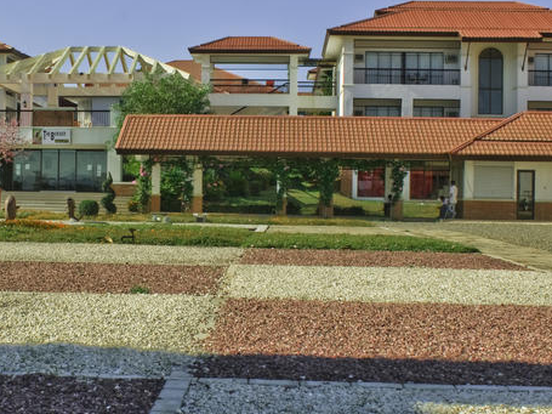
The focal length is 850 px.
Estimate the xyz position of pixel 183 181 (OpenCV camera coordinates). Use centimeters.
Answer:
(-355, -98, 3250)

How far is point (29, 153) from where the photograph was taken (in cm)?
4000

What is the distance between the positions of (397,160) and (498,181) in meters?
4.34

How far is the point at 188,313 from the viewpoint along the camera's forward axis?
864cm

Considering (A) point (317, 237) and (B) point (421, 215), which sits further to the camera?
(B) point (421, 215)

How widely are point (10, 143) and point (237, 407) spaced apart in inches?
1362

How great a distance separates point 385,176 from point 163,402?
30.0 meters

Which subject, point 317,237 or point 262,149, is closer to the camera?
point 317,237

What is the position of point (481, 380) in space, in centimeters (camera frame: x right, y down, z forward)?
(136, 117, 602)

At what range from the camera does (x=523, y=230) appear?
2765 cm

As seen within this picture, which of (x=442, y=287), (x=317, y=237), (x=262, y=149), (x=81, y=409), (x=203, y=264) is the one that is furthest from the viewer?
(x=262, y=149)

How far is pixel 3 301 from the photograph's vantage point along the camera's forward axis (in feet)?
29.5

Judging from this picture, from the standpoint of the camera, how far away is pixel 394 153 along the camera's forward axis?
111ft

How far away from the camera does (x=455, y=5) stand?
54.3 m

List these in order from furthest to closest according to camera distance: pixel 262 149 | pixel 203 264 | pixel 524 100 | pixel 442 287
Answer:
pixel 524 100 > pixel 262 149 > pixel 203 264 > pixel 442 287

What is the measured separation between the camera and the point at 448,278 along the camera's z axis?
41.7 ft

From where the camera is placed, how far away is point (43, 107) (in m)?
46.3

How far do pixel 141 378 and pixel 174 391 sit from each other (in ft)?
1.44

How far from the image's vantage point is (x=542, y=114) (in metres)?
38.5

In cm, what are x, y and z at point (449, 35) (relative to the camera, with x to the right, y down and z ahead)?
(916, -921, 4775)

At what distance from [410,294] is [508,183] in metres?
26.1

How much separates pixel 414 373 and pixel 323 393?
1017 millimetres

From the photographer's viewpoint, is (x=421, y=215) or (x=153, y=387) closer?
(x=153, y=387)
